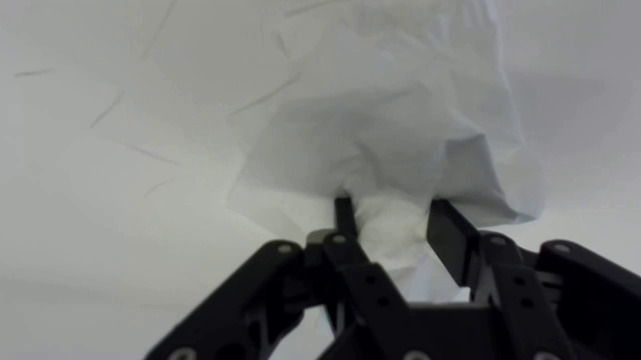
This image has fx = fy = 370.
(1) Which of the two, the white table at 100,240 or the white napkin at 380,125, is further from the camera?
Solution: the white table
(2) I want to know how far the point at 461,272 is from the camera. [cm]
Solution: 13.2 centimetres
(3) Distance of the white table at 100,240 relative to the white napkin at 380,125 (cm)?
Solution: 15.8 centimetres
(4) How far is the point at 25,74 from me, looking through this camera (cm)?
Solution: 16.9 centimetres
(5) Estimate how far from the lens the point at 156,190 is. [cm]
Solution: 18.3 centimetres
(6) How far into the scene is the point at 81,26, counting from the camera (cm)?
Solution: 16.0 centimetres
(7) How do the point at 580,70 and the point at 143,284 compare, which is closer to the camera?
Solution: the point at 580,70
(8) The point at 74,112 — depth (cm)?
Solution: 17.3 centimetres
